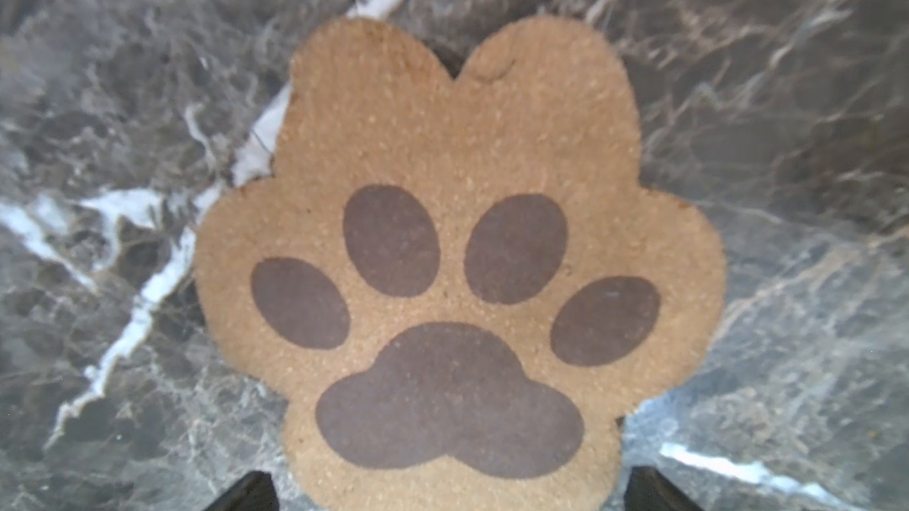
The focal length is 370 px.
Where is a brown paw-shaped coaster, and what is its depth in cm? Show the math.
Location: (454, 282)
Edges: (263, 380), (637, 170)
Size in pixels = √((637 − 263)² + (380 − 170)²) = 429 px
Real size ≈ 10.0 cm
Depth = focal length × real size ÷ size in pixels = 370 × 10.0 ÷ 429 = 8.6 cm
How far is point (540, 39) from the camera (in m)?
0.07
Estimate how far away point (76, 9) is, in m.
0.07
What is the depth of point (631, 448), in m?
0.10
